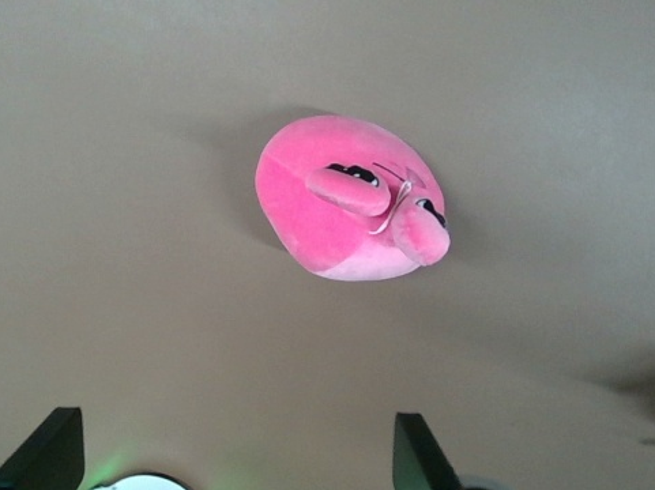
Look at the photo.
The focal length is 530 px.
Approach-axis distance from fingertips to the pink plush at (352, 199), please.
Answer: 228 millimetres
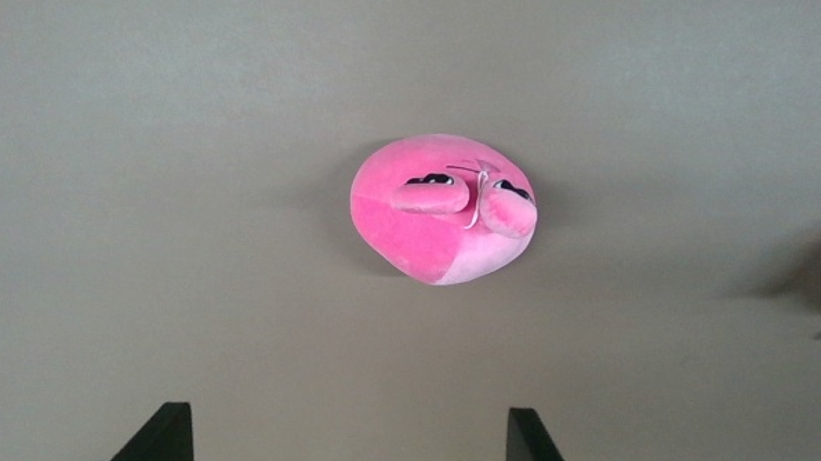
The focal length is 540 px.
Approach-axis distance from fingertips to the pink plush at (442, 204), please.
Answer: 268 millimetres
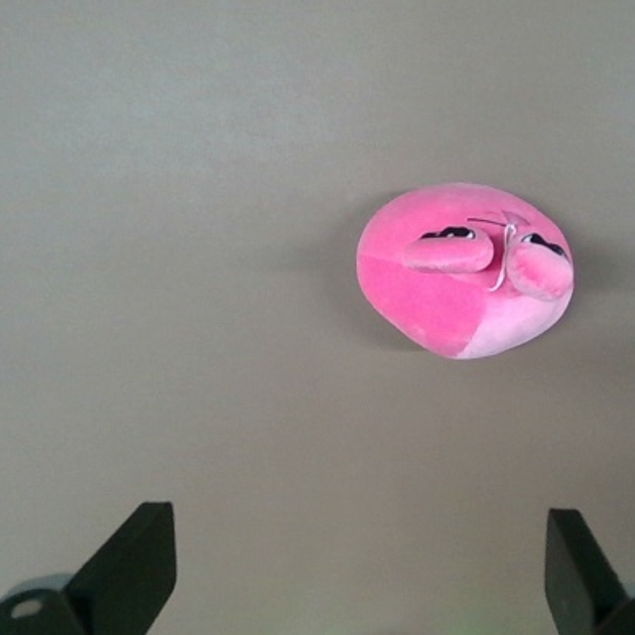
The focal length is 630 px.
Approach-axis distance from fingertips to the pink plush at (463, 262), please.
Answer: 276 millimetres
